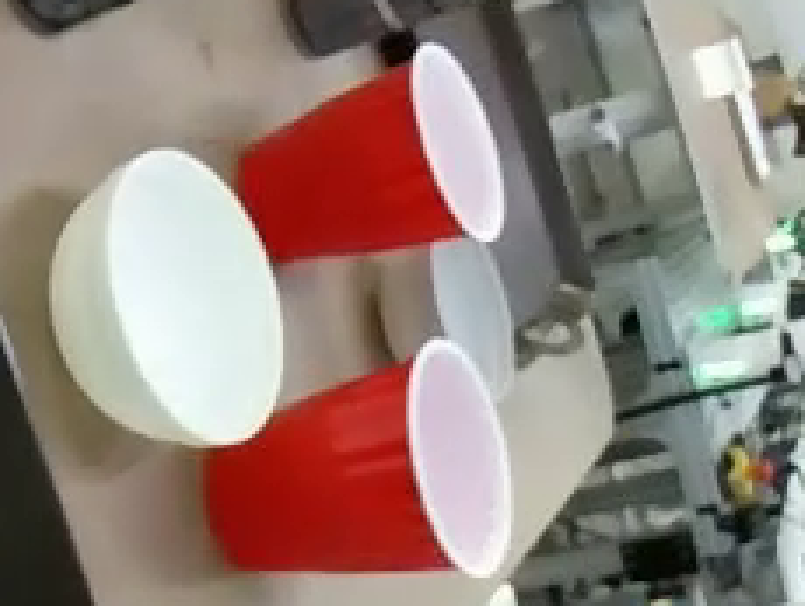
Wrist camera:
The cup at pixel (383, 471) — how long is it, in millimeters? 132
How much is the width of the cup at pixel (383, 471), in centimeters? 7.5
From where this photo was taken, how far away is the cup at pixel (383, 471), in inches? 18.8
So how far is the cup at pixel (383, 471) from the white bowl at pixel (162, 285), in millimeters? 108
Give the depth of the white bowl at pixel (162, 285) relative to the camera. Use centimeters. 46.6
